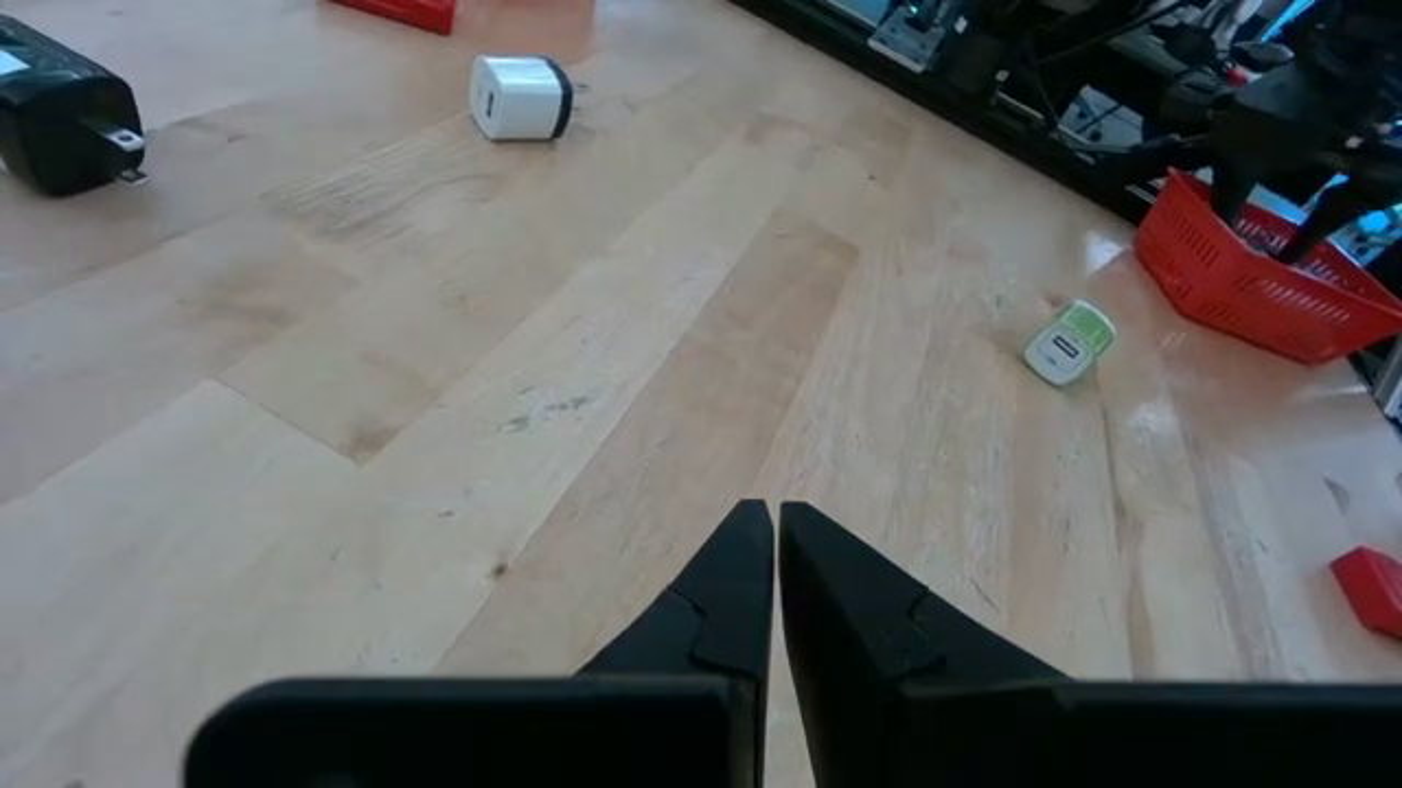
To get the black adapter @ (71, 121) over to the white charger @ (522, 90), would it have to go right or left in the image?

Right

The white charger @ (522, 90) wider than 9 cm?

No

The black adapter @ (71, 121) is fixed. To meet it, should the white charger @ (522, 90) go farther from the camera or closer to the camera? Reply with one of those two words.

Closer

